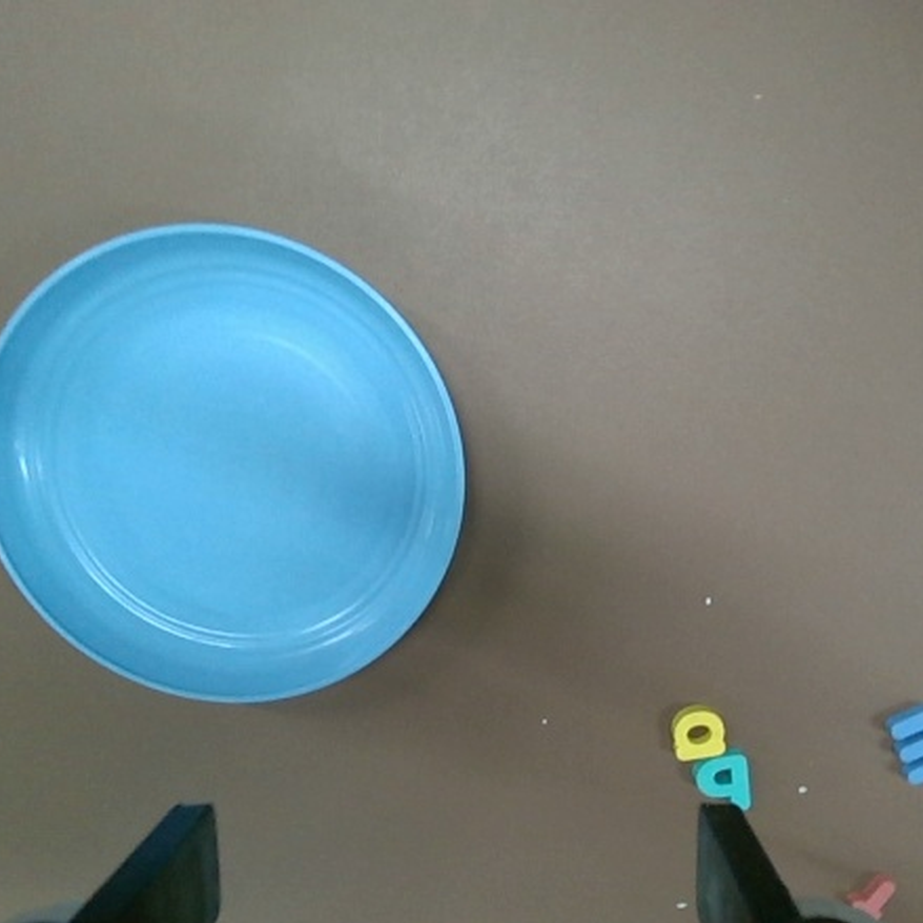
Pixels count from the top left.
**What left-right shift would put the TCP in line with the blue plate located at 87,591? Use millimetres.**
It comes to 173 mm to the left.

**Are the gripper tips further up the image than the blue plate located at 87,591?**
No.

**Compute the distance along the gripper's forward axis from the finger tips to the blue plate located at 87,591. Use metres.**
About 0.187 m along the axis.

